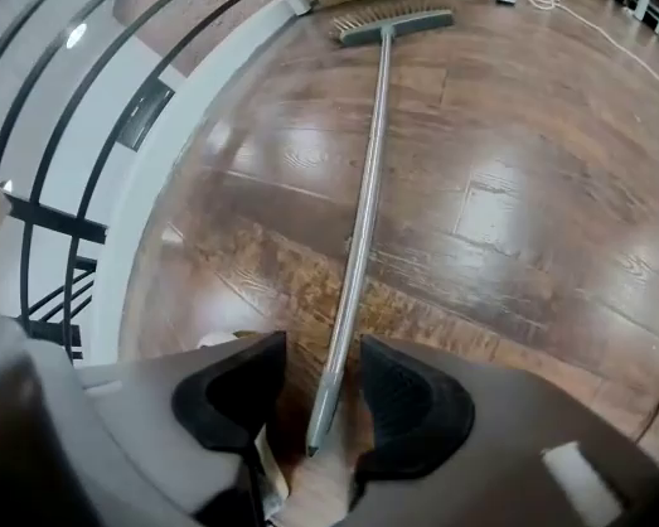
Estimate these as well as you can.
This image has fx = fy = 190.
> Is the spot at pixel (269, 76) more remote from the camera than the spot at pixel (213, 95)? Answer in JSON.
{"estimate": false}
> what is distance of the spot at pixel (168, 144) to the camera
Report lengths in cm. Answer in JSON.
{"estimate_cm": 43.7}
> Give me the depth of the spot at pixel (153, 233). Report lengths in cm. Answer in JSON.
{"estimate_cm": 42.4}
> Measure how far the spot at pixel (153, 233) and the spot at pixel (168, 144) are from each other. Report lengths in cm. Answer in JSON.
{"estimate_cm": 31.0}
